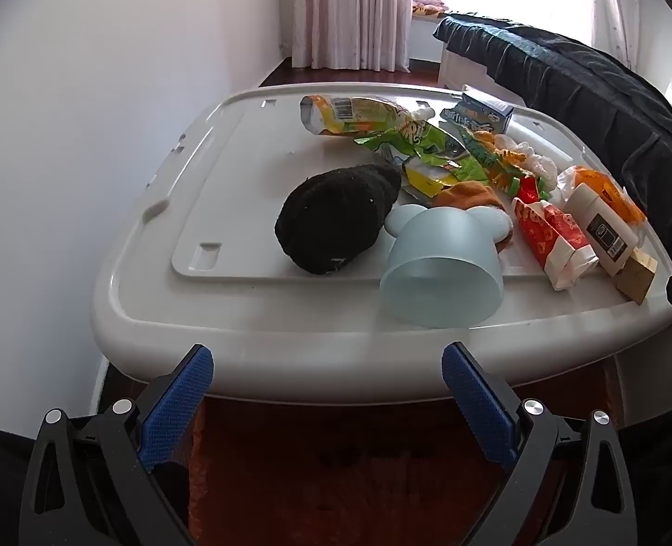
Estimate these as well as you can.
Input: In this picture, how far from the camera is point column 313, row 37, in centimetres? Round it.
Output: 141 cm
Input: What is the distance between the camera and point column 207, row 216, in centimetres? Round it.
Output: 21 cm
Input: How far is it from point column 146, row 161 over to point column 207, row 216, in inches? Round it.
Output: 18 in
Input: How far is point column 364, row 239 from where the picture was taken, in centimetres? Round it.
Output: 16 cm
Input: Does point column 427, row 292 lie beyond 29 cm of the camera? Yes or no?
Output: no
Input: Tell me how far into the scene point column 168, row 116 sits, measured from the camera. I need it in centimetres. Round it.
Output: 54 cm
